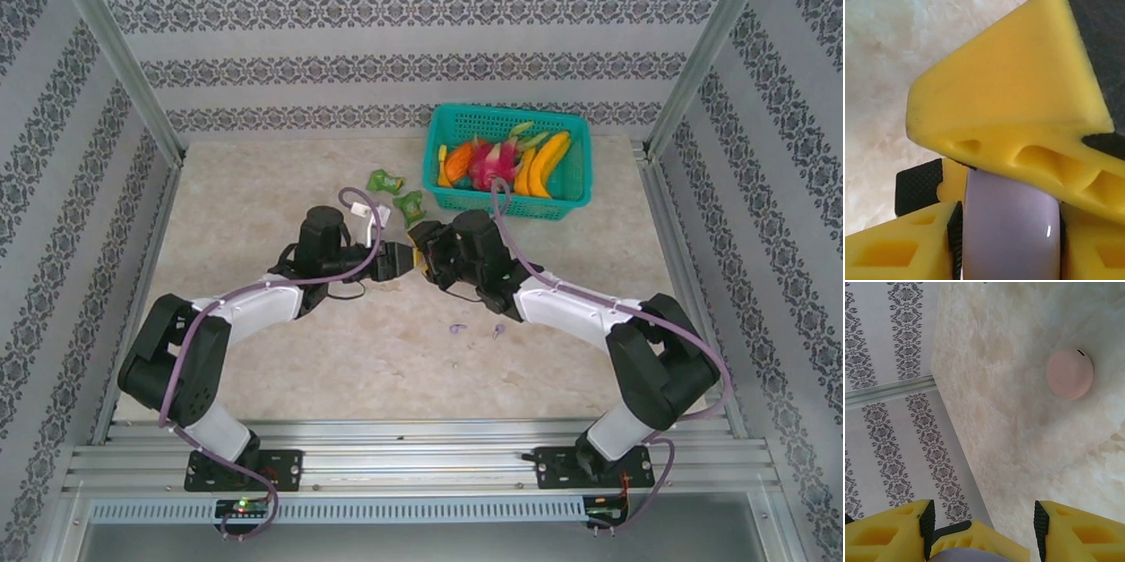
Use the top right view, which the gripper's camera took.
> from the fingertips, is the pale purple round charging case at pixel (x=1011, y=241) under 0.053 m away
yes
